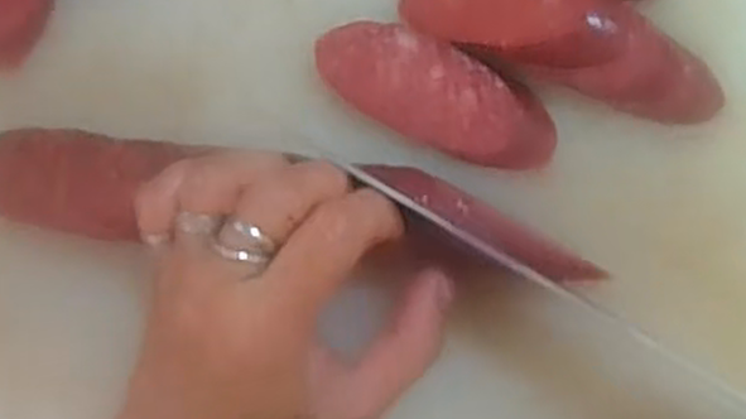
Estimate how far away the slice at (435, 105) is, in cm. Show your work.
Opposite edges: (314, 47), (555, 143)
Physical span ≈ 9.9 cm
Span in the image = √((555 − 314)² + (143 − 47)²) = 259 px
Focal length ≈ 960 px
Distance = focal length × physical span / span in the image = 960 × 9.9 / 259 = 36.7 cm
